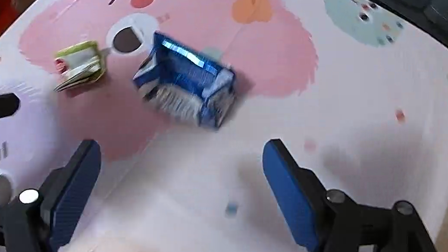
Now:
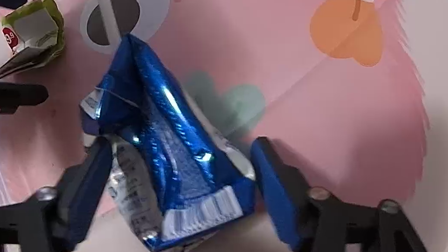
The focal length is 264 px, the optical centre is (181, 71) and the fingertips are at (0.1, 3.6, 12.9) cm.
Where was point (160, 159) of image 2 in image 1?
[189, 83]
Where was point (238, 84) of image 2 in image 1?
[205, 47]
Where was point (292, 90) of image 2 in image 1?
[232, 42]
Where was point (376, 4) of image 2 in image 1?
out of view
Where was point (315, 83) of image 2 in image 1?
[242, 36]
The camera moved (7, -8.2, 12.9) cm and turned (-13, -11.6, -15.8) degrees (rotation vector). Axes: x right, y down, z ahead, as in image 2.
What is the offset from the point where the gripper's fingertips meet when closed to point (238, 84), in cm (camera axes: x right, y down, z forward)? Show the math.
Same point in image 1: (205, 47)
Lens distortion: small
Without the rotation = (205, 47) rotated by (13, 11.6, 15.8) degrees = (278, -2)
Parallax in y = -2 - 84 = -86 px
Pixels from centre = -2 - 71 = -73 px
Depth = (focal length × move down - pixels from centre × move ahead) / parallax = (264 × (-8.2) - (-73) × 12.9) / (-86) = (-2164.8 - (-941.7)) / (-86) = -1223.1 / (-86) = 14.2 cm
Right of the camera = (x - centre x) × depth / focal length = (238 - 181) × 14.2 / 264 = 3.1 cm
Down from the camera = (y - centre y) × depth / focal length = (84 - 71) × 14.2 / 264 = 0.7 cm
Offset = (right, down, depth) - fingertips = (3.1, 0.7, 14.2) - (0.1, 3.6, 12.9) = (3.0, -2.9, 1.3) cm
Would the fingertips close on that exact spot? no
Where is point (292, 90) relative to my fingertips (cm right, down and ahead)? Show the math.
Same point in image 1: (232, 42)
Lens distortion: small
Without the rotation = (232, 42) rotated by (13, 11.6, 15.8) degrees = (310, 0)
Parallax in y = 0 - 90 = -90 px
Pixels from centre = 0 - 71 = -71 px
Depth = (focal length × move down - pixels from centre × move ahead) / parallax = (264 × (-8.2) - (-71) × 12.9) / (-90) = (-2164.8 - (-915.9)) / (-90) = -1248.9 / (-90) = 13.9 cm
Right of the camera ≈ 6.2 cm
Down from the camera ≈ 1.0 cm
Offset = (right, down, depth) - fingertips = (6.2, 1.0, 13.9) - (0.1, 3.6, 12.9) = (6.1, -2.6, 1.0) cm
Would the fingertips close on that exact spot? no
